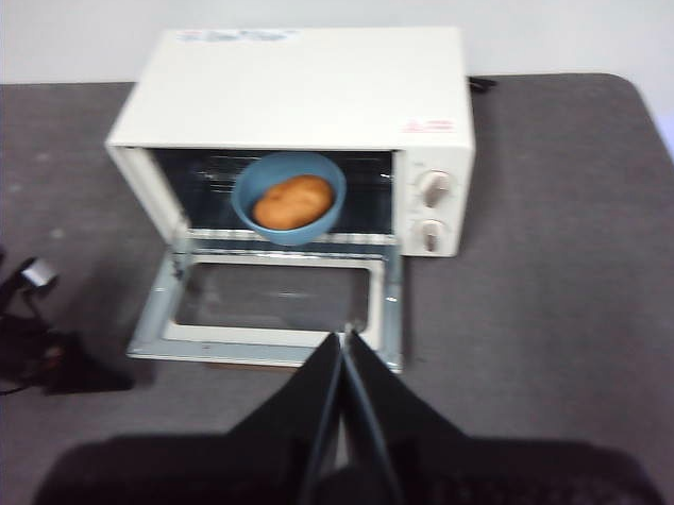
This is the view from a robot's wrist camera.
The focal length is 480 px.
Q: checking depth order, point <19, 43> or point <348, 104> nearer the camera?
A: point <348, 104>
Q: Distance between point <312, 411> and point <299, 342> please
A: 43.8 centimeters
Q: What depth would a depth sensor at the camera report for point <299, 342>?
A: 51.8 centimeters
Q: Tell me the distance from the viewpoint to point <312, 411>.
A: 8.7 centimeters
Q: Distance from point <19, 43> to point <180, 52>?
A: 46.9 centimeters
